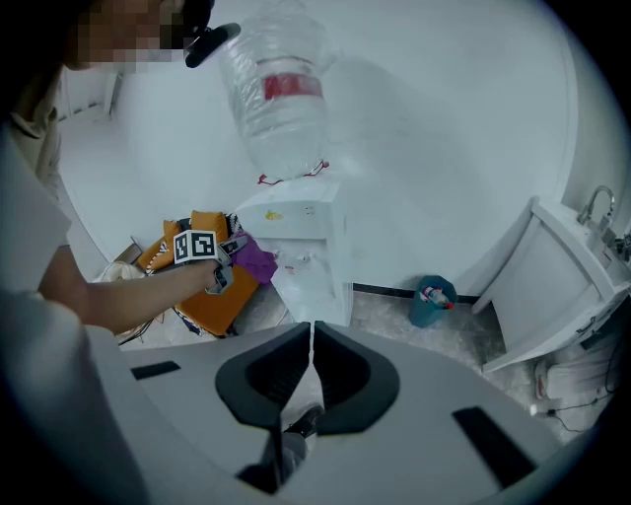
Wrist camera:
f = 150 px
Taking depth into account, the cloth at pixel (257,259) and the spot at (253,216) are 0.143 m apart.
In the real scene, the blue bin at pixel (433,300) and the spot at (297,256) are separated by 0.749 m, point to point.
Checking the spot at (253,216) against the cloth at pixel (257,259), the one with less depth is the spot at (253,216).
